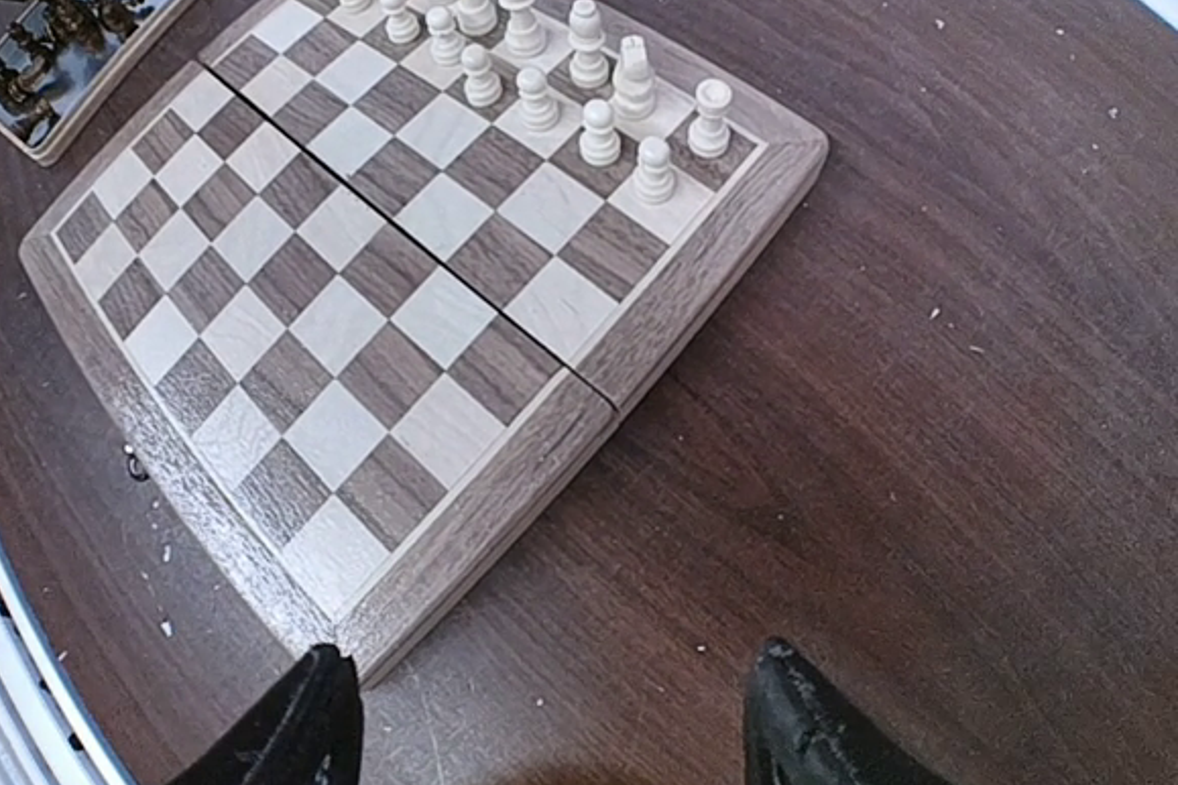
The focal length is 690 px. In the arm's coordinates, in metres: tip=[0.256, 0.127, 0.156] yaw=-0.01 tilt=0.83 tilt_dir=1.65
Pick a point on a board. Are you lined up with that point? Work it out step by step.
Board: pixel (361, 310)
Where the gripper would land if lowered straight down: (589, 632)
Error right in the picture ≈ -0.080 m
Error up in the picture ≈ 0.117 m
Picture right, in the arm's axes = (cos(yaw), sin(yaw)) = (cos(-0.01), sin(-0.01)) = (1.000, -0.010)
Picture up, in the arm's axes = (-sin(yaw), cos(yaw)) = (0.010, 1.000)
Move = error right · picture right + error up · picture up = -0.080 · (1.000, -0.010) + 0.117 · (0.010, 1.000) = (-0.079, 0.118) m
New position = tip + move = (0.256, 0.127) + (-0.079, 0.118) = (0.177, 0.245) m
Distance to move = √((-0.079)² + 0.118²) = 0.142 m
Lined up (within 0.02 m)? 0.142 ≥ 0.02, so no
